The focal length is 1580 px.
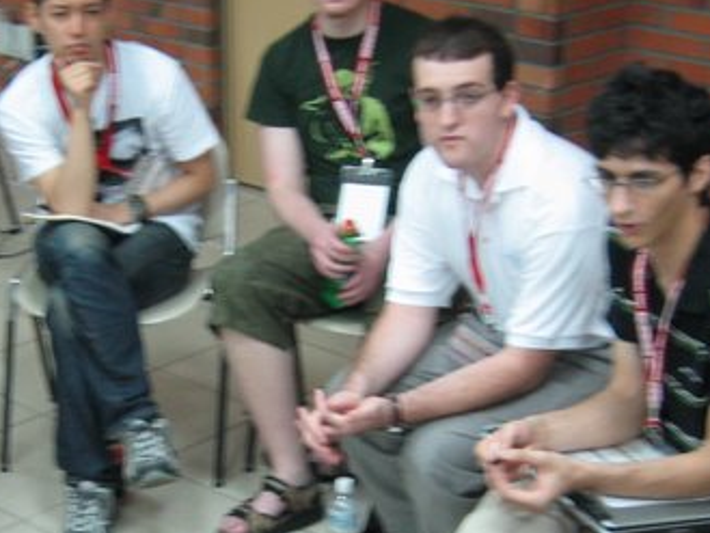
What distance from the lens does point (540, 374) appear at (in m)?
2.96

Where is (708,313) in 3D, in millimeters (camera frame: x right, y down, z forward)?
(548, 77, 2526)

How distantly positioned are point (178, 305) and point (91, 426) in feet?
1.19

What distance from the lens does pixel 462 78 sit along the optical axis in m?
2.93

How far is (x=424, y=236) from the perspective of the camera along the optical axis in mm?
3152

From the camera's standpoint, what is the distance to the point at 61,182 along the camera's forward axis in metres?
3.54

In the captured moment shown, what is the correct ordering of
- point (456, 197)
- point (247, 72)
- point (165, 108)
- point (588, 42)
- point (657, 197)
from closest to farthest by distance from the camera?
point (657, 197), point (456, 197), point (165, 108), point (588, 42), point (247, 72)

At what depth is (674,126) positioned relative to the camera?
2.50 m

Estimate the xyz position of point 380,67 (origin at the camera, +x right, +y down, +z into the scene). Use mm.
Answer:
(54, -439, 3583)

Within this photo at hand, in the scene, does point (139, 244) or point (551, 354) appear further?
point (139, 244)

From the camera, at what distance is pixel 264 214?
5340 millimetres

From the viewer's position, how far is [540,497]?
2.51 metres

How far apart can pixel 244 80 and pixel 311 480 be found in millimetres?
2371

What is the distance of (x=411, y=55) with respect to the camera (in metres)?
3.57

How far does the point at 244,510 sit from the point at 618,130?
1358 millimetres

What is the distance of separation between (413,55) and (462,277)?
477 mm

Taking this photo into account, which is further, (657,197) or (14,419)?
(14,419)

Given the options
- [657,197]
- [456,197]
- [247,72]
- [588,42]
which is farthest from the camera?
[247,72]

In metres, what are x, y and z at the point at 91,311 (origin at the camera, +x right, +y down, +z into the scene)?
(-0.57, 0.10, 3.41)

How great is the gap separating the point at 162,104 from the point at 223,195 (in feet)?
1.07

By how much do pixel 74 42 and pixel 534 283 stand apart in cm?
125

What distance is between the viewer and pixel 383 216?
3.49m

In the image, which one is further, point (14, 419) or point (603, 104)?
point (14, 419)
